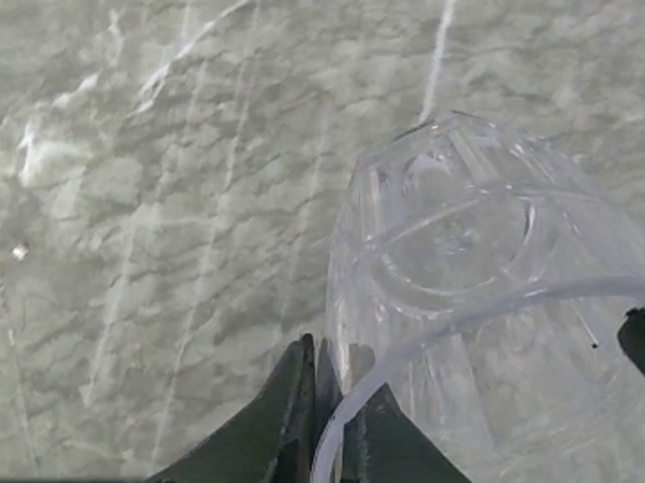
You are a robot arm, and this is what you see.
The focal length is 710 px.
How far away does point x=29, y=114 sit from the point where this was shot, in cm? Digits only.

25.8

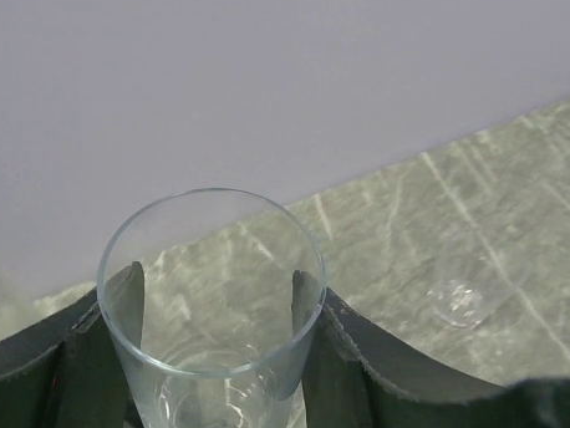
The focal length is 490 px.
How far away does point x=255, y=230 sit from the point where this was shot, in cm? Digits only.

15.0

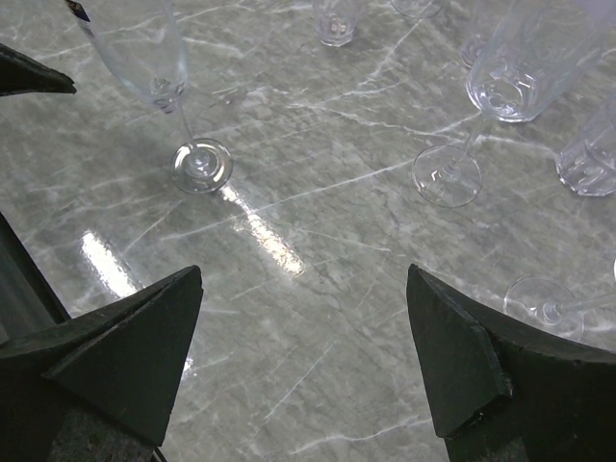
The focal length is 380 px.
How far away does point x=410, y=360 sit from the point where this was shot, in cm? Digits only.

33.5

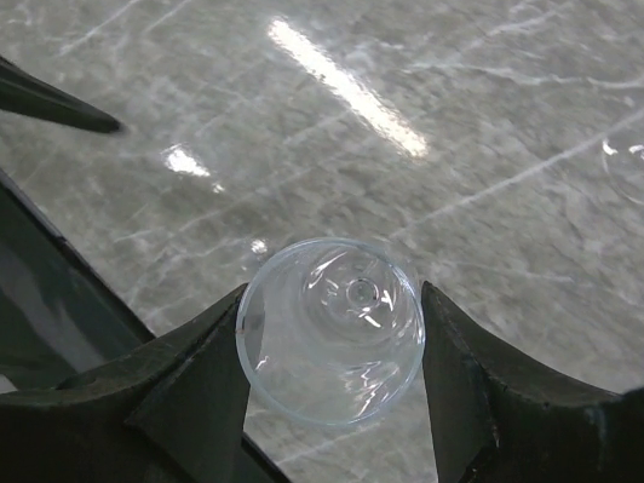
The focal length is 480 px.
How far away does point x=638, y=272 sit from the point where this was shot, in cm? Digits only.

32.1

